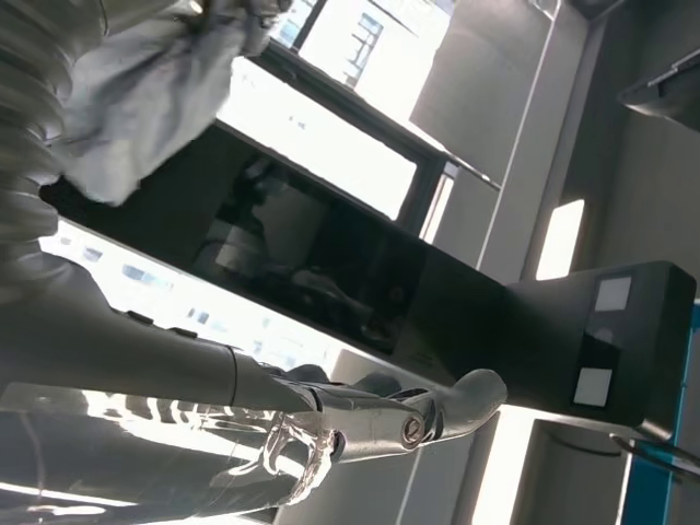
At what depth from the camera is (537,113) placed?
3.606 meters

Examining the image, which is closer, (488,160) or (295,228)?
(295,228)

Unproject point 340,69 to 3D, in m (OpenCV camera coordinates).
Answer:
(-0.056, -1.244, 3.050)

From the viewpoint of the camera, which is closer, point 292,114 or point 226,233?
point 226,233

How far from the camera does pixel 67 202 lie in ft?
1.325

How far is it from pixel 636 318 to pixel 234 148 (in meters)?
0.403

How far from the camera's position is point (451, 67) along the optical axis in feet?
11.011

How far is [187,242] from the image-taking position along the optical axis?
1.439 ft

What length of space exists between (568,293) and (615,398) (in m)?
0.129

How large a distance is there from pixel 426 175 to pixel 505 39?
1363mm

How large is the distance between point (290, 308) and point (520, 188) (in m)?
3.362

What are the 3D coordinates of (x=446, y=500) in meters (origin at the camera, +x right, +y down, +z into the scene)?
(0.617, 1.514, 2.935)

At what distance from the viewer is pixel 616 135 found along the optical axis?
354.1cm

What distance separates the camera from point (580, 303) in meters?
0.465

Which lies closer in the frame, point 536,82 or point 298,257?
point 298,257

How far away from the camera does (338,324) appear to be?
491 mm

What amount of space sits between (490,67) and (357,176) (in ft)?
4.734

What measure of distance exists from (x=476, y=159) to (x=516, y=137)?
437 mm

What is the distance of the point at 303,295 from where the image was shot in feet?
1.569

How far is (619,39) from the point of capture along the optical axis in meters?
3.635

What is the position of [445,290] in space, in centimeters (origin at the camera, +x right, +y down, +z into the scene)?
(11.2, 3.3, 54.4)
